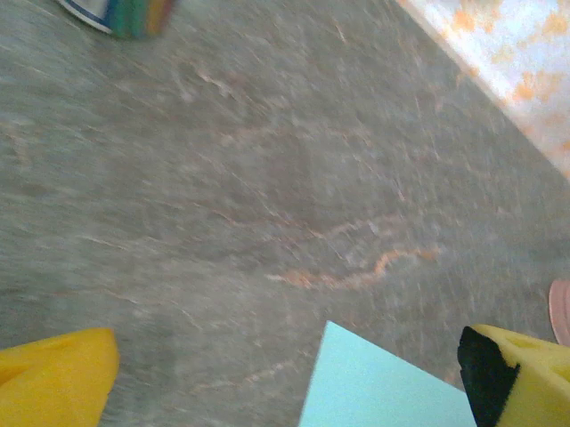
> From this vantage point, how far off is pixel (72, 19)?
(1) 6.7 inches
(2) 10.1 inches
(1) 6.7 inches
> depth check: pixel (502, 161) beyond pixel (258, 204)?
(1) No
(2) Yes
(2) Yes
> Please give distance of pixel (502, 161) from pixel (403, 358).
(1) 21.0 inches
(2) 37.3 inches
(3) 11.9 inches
(3) 11.9 inches
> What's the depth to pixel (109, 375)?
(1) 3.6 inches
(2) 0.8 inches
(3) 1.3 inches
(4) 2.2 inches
(1) 3.6 inches
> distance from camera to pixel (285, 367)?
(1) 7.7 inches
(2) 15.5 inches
(1) 7.7 inches
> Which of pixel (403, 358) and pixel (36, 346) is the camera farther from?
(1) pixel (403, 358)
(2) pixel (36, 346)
(1) pixel (403, 358)
